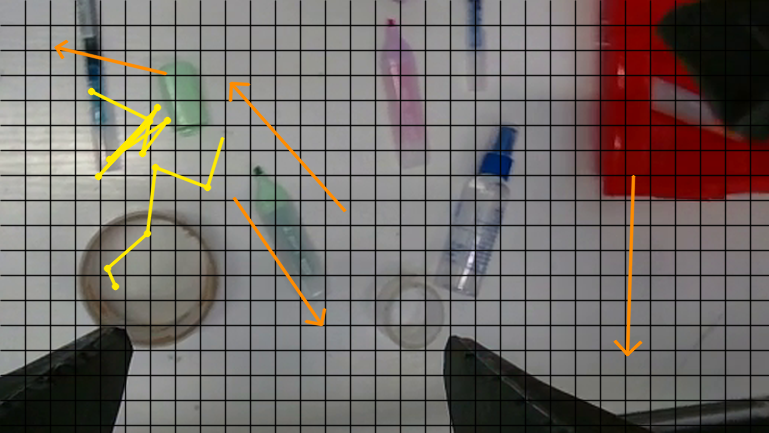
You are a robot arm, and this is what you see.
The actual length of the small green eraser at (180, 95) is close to 46mm.
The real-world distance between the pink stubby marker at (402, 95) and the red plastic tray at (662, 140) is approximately 239mm.
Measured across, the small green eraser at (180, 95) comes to 26mm.
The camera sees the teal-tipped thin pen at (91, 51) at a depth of 366mm.
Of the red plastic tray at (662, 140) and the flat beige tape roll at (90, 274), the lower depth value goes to the flat beige tape roll.
